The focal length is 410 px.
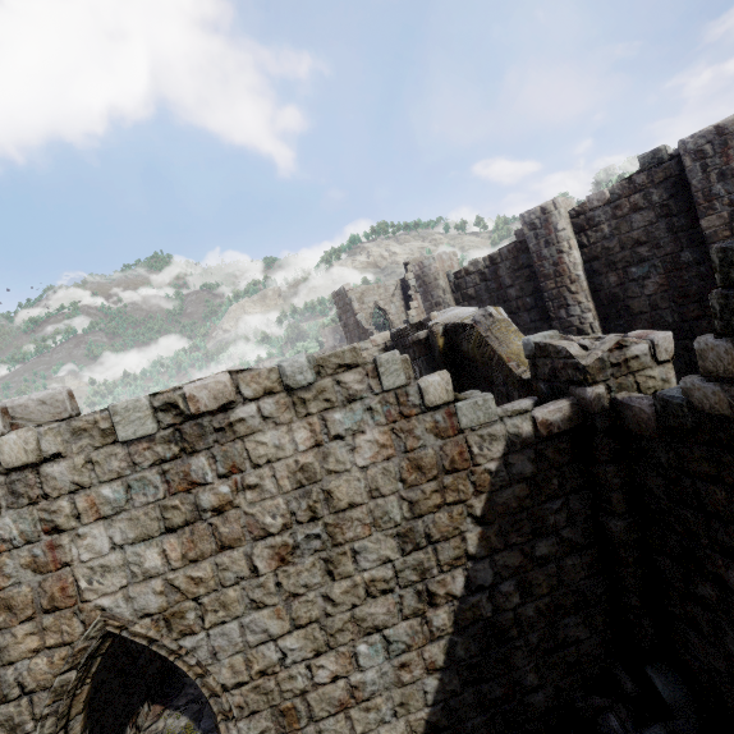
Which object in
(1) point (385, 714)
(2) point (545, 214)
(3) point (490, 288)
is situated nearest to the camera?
(1) point (385, 714)

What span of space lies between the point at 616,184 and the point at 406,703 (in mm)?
13450

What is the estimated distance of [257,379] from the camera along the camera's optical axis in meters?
5.05

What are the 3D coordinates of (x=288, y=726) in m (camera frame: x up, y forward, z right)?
(-4.59, 5.06, -1.00)

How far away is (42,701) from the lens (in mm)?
4490

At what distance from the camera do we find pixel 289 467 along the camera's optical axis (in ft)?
16.6

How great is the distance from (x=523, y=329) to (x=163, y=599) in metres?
13.6

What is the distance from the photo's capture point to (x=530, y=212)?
44.1ft

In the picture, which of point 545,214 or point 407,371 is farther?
point 545,214

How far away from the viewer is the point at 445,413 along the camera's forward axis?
5431mm

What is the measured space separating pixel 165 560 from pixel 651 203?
1395 cm

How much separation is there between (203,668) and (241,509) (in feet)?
6.44

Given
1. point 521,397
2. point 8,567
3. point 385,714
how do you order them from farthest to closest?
point 521,397
point 385,714
point 8,567

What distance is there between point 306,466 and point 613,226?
12.0m

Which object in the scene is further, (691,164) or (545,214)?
(545,214)

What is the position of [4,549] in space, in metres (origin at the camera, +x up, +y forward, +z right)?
(-2.07, 4.50, -4.10)

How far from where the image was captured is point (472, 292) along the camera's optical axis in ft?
52.8

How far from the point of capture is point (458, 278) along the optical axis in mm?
16425

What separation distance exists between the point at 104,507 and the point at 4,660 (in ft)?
6.44

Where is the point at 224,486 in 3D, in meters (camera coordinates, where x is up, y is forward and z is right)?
(-1.47, 4.93, -1.75)

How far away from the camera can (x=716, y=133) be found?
10.00 metres

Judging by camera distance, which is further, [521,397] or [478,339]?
[478,339]

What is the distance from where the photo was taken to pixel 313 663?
509 centimetres
